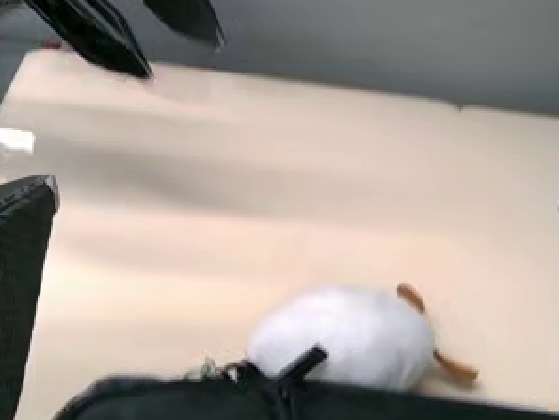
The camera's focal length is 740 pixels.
From the camera's viewpoint, the closer of point (x=130, y=383) and point (x=209, y=80) is point (x=130, y=383).
Seen from the camera, point (x=106, y=202) lies at a depth of 44.2 cm.
Point (x=108, y=375) sits deeper in the scene than point (x=27, y=234), by 24.6 cm.
In the real scene, point (x=106, y=202) and point (x=367, y=362) are separated by 18.6 cm, point to point.
The z-distance from the camera to point (x=367, y=362) is 35.2 cm.
Point (x=121, y=379) is at a depth of 32.9 cm.
